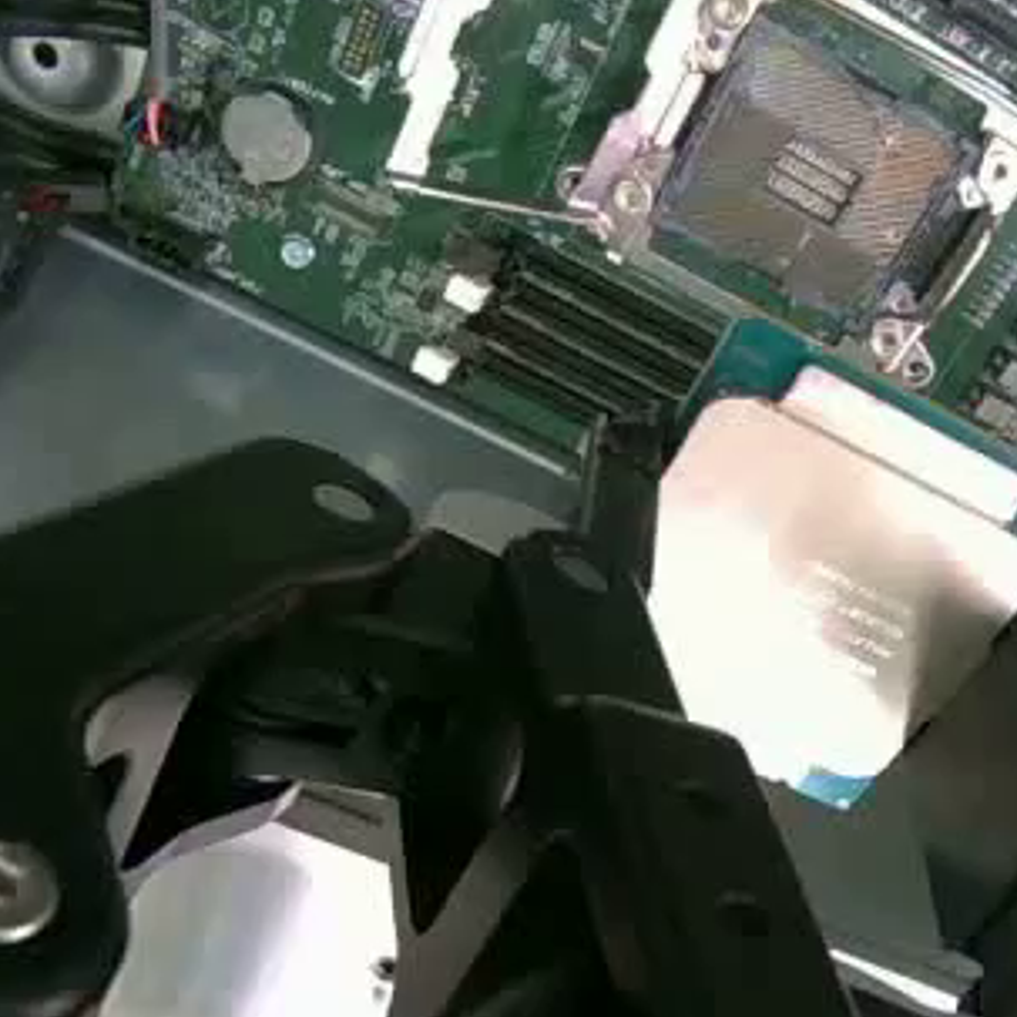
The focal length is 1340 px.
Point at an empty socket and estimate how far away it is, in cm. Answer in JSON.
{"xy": [817, 172], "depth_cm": 30.4}
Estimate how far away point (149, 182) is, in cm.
31.0
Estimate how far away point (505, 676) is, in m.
0.10
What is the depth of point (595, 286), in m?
0.32
